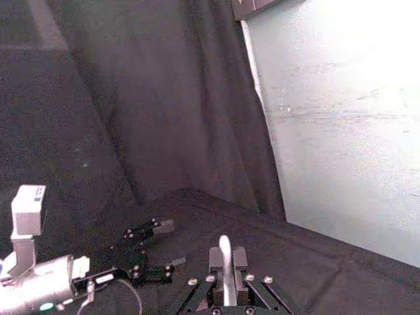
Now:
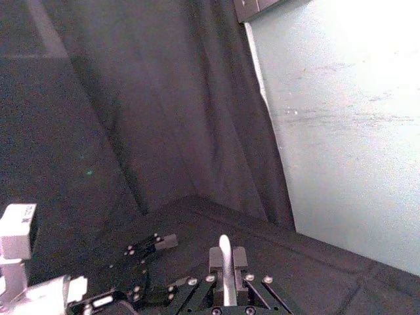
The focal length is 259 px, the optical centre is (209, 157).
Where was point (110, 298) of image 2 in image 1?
[111, 276]
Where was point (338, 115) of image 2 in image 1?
[329, 112]
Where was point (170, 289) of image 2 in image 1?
[167, 268]
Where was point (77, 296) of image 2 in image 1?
[81, 274]
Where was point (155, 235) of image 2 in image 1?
[153, 220]
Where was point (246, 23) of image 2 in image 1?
[242, 21]
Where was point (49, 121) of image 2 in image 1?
[49, 113]
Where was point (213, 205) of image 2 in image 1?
[208, 196]
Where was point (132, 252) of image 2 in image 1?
[131, 235]
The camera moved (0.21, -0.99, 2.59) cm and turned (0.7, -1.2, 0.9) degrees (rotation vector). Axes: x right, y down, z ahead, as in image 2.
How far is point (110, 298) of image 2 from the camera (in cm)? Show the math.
Match in image 1: (111, 276)
Lens distortion: small
Corrected for the turn = (111, 276) rotated by (-0.7, 1.2, -0.9) degrees = (119, 280)
Shift in y = 280 − 298 = -18 px
Pixels from centre = 280 − 157 = 123 px
Depth = (focal length × move down − pixels from centre × move ahead) ÷ shift = (259 × (-0.99) − 123 × 2.59) ÷ (-18) = (-256.41 − 318.57) ÷ (-18) = -574.98 ÷ (-18) = 31.9 cm
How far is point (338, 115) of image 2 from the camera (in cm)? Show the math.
Match in image 1: (329, 112)
Lens distortion: small
Corrected for the turn = (329, 112) rotated by (-0.7, 1.2, -0.9) degrees = (335, 113)
Shift in x = 335 − 338 = -3 px, too small to triangulate
Depth by eye ≈ 66.7 cm
